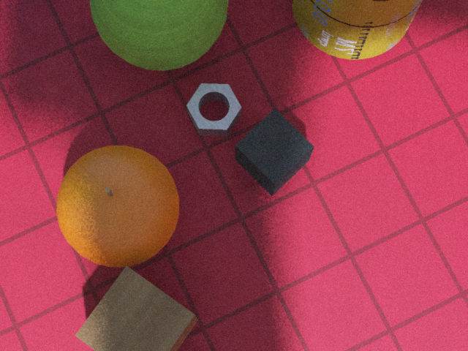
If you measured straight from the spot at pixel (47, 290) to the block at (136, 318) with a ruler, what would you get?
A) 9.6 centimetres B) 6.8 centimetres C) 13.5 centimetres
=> B)
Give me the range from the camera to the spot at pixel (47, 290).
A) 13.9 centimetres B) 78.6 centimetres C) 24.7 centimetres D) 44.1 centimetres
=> D)
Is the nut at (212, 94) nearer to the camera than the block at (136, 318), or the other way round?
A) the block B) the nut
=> A)
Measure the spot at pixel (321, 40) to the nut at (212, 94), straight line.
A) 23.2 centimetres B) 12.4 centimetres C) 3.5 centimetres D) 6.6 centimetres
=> D)
